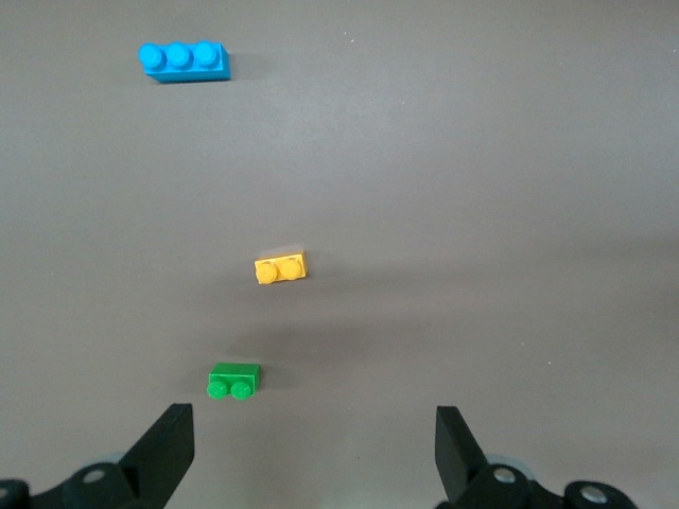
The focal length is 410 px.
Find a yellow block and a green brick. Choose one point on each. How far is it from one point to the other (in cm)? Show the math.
Yellow block: at (289, 267), depth: about 53.0 cm
Green brick: at (237, 381), depth: about 56.0 cm
Gap in the image plane: about 17.3 cm
Depth gap = 56.0 - 53.0 = 3.0 cm
Straight-line distance = sqrt(gap in the image plane^2 + depth gap^2) = sqrt(17.3^2 + 3.0^2) = 17.6 cm
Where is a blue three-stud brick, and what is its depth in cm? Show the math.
Pixel: (202, 60)
Edge pixels: (141, 63), (228, 60)
Size in the image = sqrt((228 - 141)^2 + (63 - 60)^2) = 87 px
Real size: about 9.9 cm
Depth = focal length * real size / size in the image = 410 * 9.9 / 87 = 46.7 cm
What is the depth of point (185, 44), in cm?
52.1
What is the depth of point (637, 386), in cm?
62.5
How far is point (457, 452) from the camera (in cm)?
12.0
